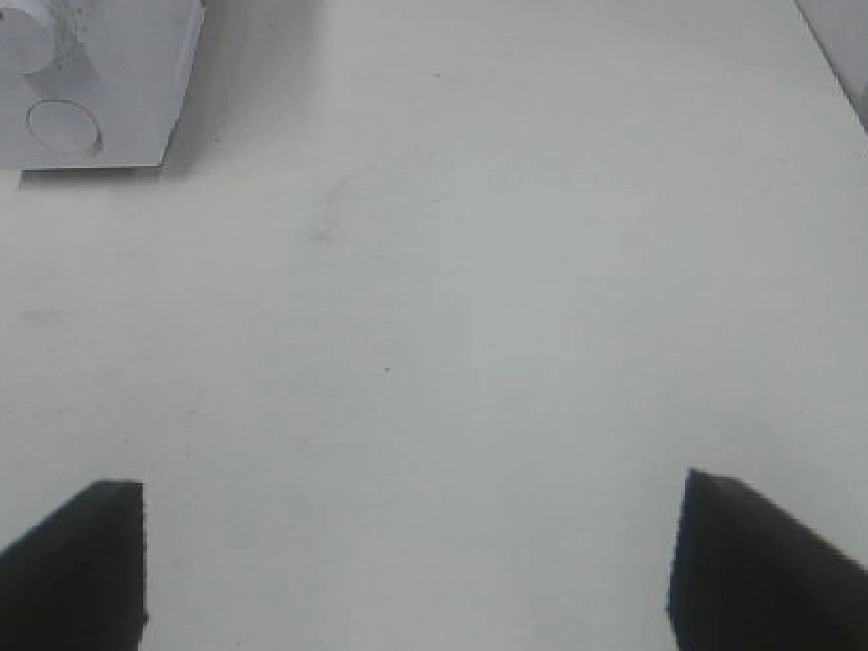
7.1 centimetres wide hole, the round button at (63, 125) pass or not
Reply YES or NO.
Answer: YES.
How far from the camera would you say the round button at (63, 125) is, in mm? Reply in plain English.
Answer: The z-distance from the camera to the round button at (63, 125) is 498 millimetres.
